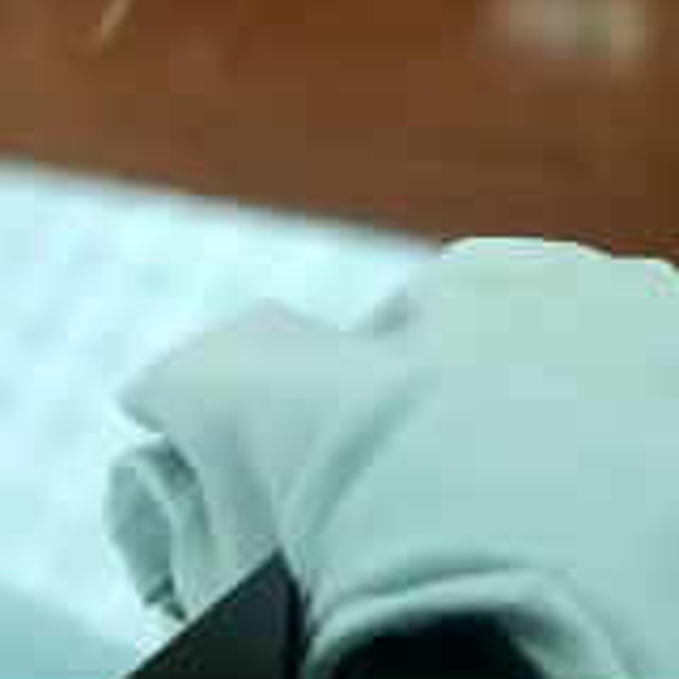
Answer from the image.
Question: How far is it from the spot at (146, 625) over to the spot at (57, 583)?
A: 157mm
B: 80mm
Answer: B: 80mm

Question: Now determine: the spot at (146, 625) or the spot at (53, 103), which is farther from the camera?
A: the spot at (146, 625)
B: the spot at (53, 103)
Answer: B: the spot at (53, 103)

Question: Which of these is closer to the viewer: the spot at (460, 78) or the spot at (57, 583)?
A: the spot at (57, 583)
B: the spot at (460, 78)
Answer: A: the spot at (57, 583)

